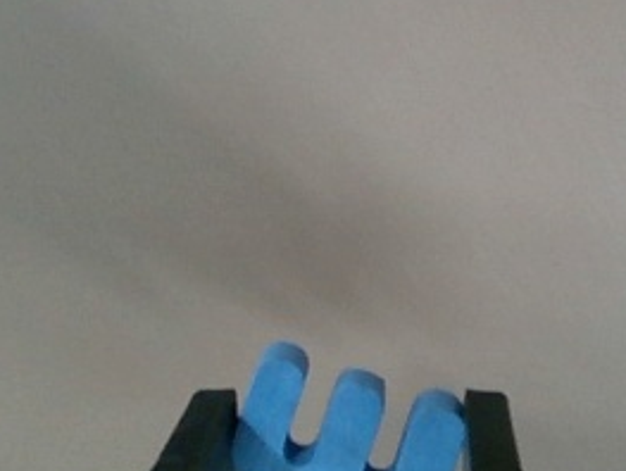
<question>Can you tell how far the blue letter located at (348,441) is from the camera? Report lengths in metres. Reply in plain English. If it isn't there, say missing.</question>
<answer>0.151 m.</answer>
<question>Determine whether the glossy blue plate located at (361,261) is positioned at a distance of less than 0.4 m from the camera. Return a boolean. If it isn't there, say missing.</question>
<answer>missing</answer>
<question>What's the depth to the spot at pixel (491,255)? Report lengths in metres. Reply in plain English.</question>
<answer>Close to 0.212 m.</answer>
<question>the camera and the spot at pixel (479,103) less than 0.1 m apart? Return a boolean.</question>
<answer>False</answer>
